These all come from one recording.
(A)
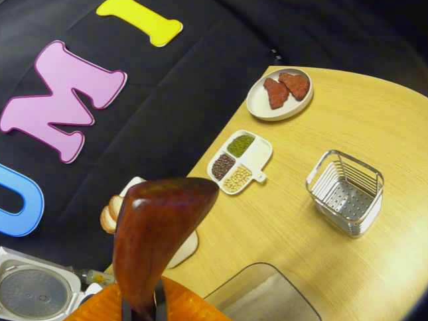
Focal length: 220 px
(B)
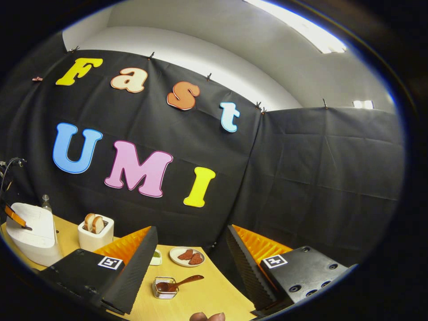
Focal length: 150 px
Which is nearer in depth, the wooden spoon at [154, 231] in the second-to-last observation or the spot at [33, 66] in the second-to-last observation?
The wooden spoon at [154, 231] in the second-to-last observation.
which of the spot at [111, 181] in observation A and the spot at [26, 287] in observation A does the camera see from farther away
The spot at [111, 181] in observation A.
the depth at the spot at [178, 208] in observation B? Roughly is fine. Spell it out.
Eight hundred seventy-nine millimetres.
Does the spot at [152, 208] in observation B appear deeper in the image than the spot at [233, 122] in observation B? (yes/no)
No.
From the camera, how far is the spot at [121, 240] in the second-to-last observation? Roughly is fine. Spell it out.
Sixty-seven millimetres.
